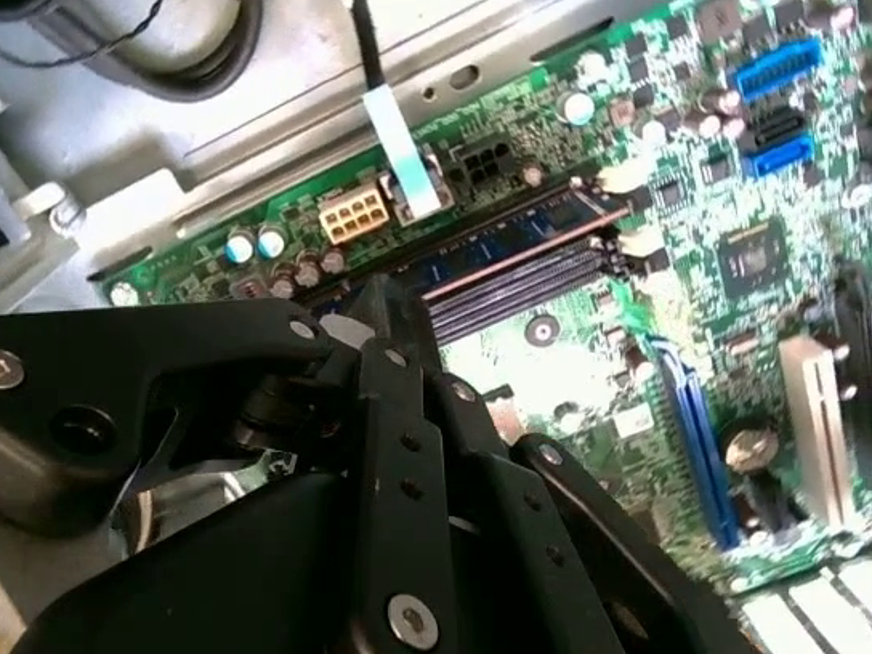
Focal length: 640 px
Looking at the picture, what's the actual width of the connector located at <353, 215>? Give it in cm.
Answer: 1.3 centimeters
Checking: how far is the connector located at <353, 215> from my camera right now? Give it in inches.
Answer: 7.2 inches
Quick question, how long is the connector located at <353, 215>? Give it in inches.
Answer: 0.7 inches
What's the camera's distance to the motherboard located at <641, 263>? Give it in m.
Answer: 0.188 meters
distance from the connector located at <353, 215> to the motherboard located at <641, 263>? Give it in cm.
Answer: 8.7 centimeters
